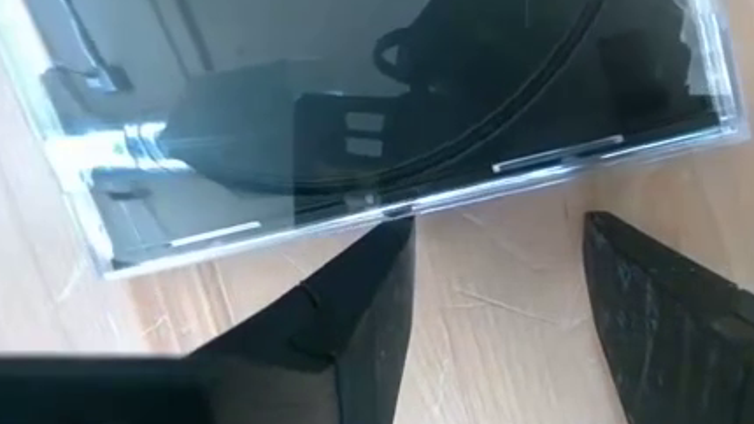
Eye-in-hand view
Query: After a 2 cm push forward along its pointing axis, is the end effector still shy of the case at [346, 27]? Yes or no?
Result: No
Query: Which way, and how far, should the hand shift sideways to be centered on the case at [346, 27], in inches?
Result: Left 1.2 in
